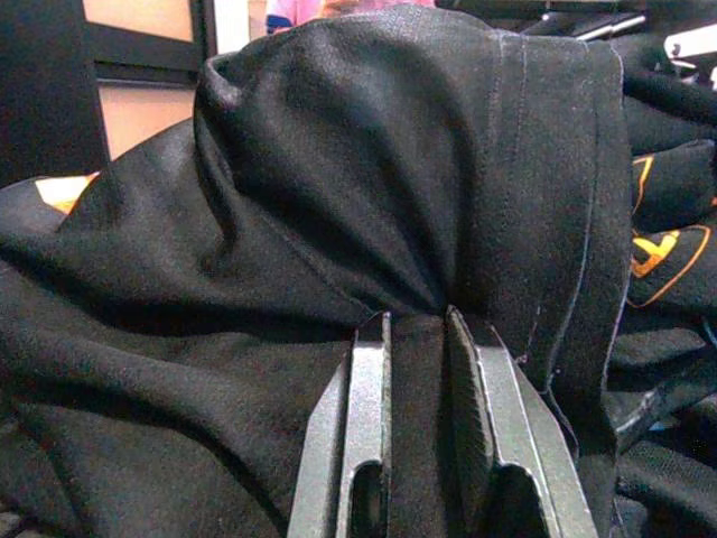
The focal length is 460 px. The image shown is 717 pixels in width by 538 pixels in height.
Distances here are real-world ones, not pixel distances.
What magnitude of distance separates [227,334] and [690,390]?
0.386ft

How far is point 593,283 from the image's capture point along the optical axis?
0.319ft

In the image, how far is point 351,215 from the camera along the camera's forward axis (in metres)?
0.106

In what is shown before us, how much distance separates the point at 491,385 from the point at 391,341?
0.104ft

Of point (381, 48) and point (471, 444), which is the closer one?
point (471, 444)

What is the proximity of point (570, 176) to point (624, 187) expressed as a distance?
1.2 centimetres

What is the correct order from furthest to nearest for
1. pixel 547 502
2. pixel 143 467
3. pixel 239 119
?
pixel 239 119 > pixel 143 467 > pixel 547 502

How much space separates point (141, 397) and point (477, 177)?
0.085m

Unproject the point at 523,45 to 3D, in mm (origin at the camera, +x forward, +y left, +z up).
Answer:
(110, -40, 54)

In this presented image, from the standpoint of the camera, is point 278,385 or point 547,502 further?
point 278,385

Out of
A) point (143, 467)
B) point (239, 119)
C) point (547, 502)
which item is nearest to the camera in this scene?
point (547, 502)

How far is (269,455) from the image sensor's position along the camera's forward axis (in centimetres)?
8.8

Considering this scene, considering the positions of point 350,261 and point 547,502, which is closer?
point 547,502

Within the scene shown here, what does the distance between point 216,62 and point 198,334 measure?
86mm

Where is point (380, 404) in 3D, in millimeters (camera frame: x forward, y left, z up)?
(77, -4, -23)

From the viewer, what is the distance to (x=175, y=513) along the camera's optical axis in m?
0.083

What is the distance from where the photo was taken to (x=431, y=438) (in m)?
0.087

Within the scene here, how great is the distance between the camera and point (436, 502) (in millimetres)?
80

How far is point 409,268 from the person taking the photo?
0.356 feet

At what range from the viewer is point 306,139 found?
0.110 metres

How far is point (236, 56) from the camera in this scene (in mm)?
140

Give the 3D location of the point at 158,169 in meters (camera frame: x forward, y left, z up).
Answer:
(0.132, 0.058, 0.029)

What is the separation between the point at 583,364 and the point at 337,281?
0.192 ft
